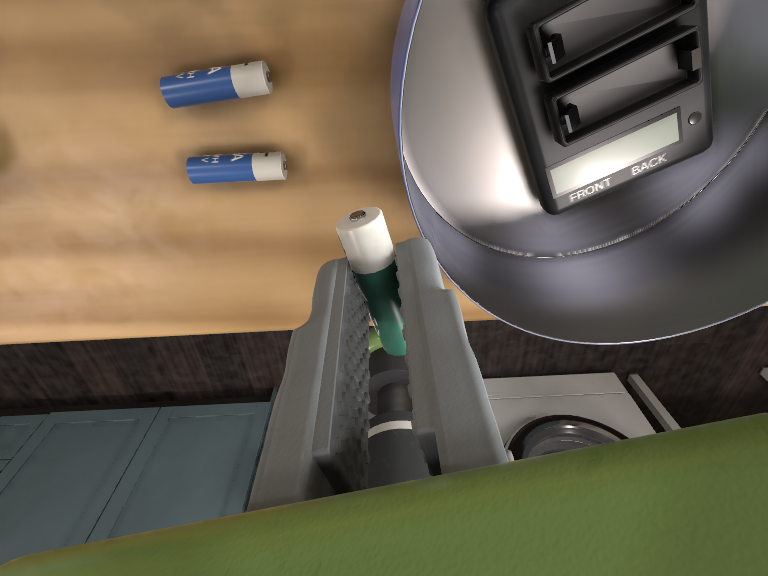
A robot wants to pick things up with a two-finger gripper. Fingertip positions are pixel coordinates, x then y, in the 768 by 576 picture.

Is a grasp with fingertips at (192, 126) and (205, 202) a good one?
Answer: Yes

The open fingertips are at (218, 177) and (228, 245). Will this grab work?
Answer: No

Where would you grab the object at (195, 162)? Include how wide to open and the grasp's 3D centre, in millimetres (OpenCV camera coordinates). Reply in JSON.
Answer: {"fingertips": [[232, 129], [249, 197]], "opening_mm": 36, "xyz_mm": [-77, -66, 218]}

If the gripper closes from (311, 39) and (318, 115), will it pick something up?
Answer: No

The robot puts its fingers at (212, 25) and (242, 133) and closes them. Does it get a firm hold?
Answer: Yes

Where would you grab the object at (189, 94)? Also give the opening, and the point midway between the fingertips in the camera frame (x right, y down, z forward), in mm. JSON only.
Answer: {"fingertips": [[206, 39], [234, 123]], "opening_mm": 37, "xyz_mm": [-79, -99, 196]}

